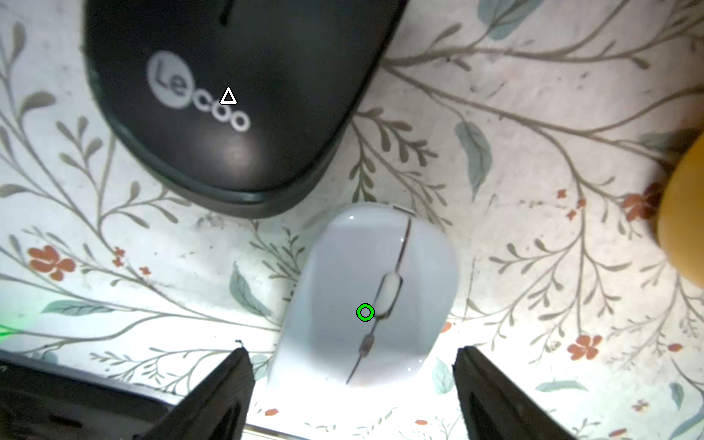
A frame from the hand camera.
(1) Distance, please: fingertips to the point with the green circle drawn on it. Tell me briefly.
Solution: Around 1.1 inches to the point with the green circle drawn on it.
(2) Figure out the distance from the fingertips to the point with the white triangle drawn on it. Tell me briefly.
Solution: Around 3.6 inches to the point with the white triangle drawn on it.
